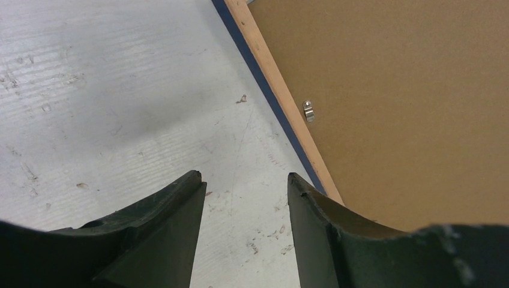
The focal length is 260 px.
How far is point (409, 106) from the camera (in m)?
0.255
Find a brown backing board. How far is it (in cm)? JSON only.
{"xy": [397, 63], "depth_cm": 23.2}
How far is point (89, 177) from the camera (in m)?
0.185
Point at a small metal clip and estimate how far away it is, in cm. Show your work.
Location: (308, 108)
Opposite edges: (305, 100), (311, 121)
Size in pixels = sqrt((311 - 305)**2 + (121 - 100)**2) = 22 px
True size ~ 2.2 cm
Depth = focal length * true size / size in pixels = 260 * 2.2 / 22 = 26.0 cm
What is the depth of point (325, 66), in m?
0.231
